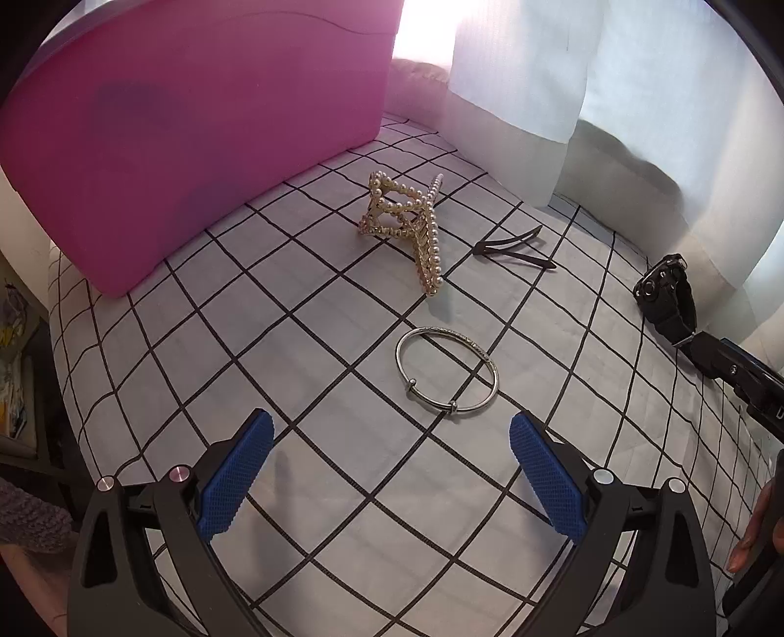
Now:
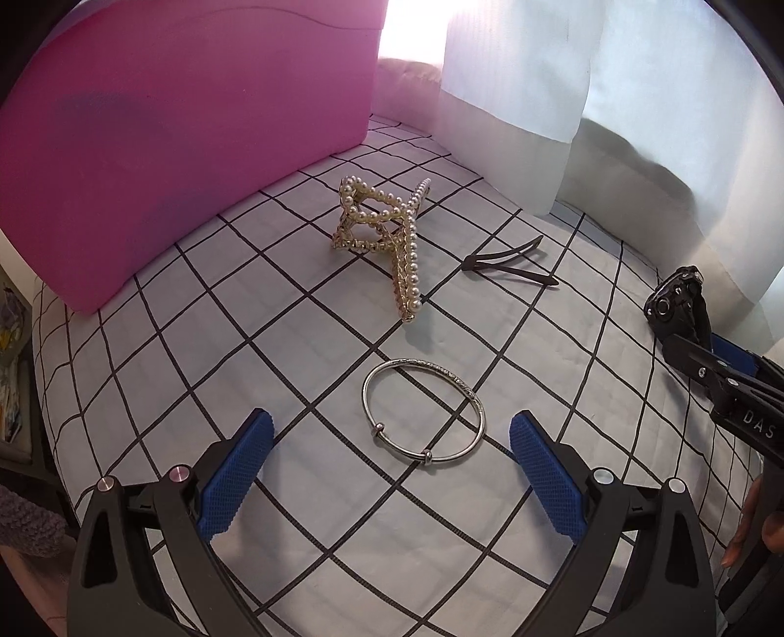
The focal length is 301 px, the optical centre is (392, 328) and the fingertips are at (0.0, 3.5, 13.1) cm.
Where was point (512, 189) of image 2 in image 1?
[514, 184]
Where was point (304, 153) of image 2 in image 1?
[324, 148]
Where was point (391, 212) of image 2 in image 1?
[414, 204]
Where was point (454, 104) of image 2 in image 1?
[461, 104]
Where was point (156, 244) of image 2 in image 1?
[185, 231]
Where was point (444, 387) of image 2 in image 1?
[463, 351]
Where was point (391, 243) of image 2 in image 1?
[411, 230]
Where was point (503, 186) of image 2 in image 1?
[506, 181]
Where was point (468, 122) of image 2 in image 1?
[473, 121]
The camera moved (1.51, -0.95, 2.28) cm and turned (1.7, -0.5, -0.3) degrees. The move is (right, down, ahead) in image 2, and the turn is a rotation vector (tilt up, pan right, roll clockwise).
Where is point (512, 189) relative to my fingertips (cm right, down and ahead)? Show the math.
Match in image 1: (514, 184)
Lens distortion: too large to triangulate
Depth by eye ≈ 21.0 cm
Right of the camera ≈ 9.6 cm
Down from the camera ≈ -11.2 cm
From the fingertips = (right, down, depth) − fingertips = (9.6, -11.2, 21.0) − (0.0, 3.5, 13.1) = (9.6, -14.7, 7.9) cm
Between the fingers? no
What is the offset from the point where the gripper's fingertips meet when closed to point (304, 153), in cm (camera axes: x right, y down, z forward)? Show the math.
Match in image 1: (324, 148)
Lens distortion: too large to triangulate
Depth by eye ≈ 20.6 cm
Right of the camera ≈ -7.2 cm
Down from the camera ≈ -14.2 cm
From the fingertips = (right, down, depth) − fingertips = (-7.2, -14.2, 20.6) − (0.0, 3.5, 13.1) = (-7.2, -17.7, 7.5) cm
Between the fingers? no
